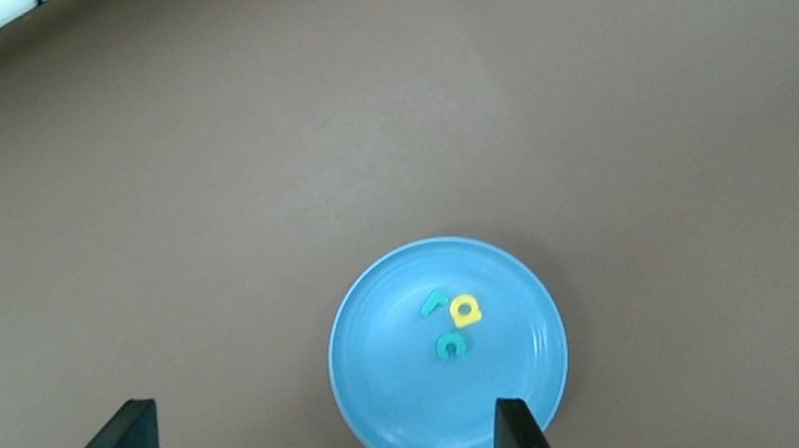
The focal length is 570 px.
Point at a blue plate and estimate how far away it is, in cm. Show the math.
Pixel: (420, 373)
Endpoints: (352, 430), (539, 282)
Apparent size = sqrt((539 - 352)^2 + (430 - 282)^2) = 238 px
Actual size ≈ 19.9 cm
Distance = focal length * actual size / apparent size = 570 * 19.9 / 238 = 47.7 cm
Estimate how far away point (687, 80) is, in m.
0.511
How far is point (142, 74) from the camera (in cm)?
52.5
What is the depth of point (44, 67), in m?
0.528
